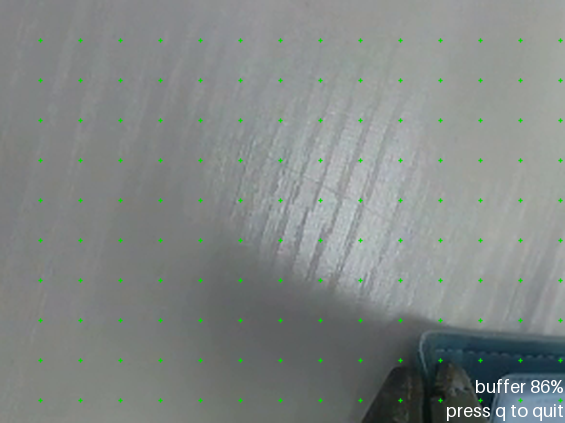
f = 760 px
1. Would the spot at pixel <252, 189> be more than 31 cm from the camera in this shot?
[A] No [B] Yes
A
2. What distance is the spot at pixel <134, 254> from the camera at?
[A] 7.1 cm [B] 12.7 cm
B
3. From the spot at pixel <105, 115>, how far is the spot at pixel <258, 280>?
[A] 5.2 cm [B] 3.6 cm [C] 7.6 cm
B
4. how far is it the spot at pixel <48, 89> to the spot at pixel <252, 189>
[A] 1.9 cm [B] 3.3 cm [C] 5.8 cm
B
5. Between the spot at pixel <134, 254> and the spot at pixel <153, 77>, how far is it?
2.8 cm.
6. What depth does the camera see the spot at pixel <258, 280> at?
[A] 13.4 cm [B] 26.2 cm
A
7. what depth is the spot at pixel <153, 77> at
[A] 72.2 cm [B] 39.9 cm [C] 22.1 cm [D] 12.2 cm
D
